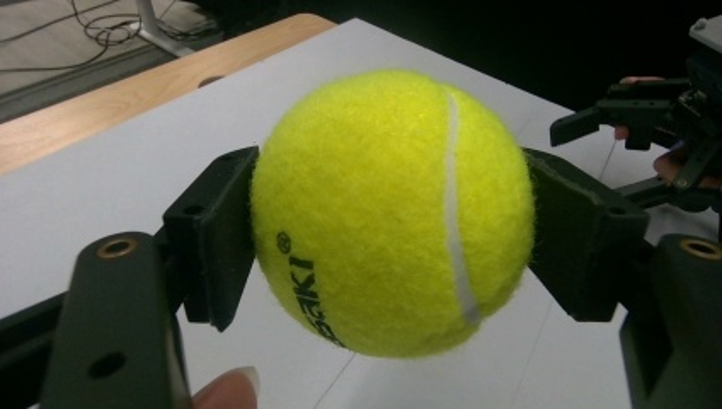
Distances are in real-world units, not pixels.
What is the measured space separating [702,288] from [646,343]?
0.02 meters

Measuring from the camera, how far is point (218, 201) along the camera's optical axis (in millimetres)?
80

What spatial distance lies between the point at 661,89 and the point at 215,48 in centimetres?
50.6

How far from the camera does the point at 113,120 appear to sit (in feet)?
1.25

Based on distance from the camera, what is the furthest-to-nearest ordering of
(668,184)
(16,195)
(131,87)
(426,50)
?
(426,50), (131,87), (16,195), (668,184)

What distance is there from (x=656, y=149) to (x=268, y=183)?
0.52 m

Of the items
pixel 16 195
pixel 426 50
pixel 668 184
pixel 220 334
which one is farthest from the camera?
pixel 426 50

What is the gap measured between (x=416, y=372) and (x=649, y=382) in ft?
0.58

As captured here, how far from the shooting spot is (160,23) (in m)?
1.92

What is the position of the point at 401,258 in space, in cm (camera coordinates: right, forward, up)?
(0.8, 7.2, -1.0)

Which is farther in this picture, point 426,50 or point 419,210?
point 426,50

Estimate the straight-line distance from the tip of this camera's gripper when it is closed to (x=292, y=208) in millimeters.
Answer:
35

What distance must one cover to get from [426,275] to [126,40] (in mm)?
2230

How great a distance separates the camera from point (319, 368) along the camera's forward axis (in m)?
0.22

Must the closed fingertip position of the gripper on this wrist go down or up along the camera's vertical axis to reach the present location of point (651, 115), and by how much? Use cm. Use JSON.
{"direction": "up", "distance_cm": 6.7}

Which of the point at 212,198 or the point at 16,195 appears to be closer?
the point at 212,198

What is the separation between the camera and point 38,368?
6.5cm

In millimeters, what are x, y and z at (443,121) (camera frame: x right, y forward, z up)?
(17, 75, 17)

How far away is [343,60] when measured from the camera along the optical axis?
1.586ft

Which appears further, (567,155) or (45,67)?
(45,67)

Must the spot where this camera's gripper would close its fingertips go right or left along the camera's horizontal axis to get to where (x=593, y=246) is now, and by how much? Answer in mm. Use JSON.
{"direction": "right", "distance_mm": 45}

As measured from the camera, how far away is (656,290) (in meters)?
0.07

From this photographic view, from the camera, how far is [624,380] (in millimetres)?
240

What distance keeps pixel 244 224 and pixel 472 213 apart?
0.06 meters

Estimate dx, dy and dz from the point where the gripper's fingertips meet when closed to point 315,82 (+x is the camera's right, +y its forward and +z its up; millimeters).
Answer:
(-58, 330, 140)

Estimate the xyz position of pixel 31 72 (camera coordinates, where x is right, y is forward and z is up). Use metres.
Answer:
(-1.381, 1.539, 0.555)

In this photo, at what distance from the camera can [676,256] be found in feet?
0.22
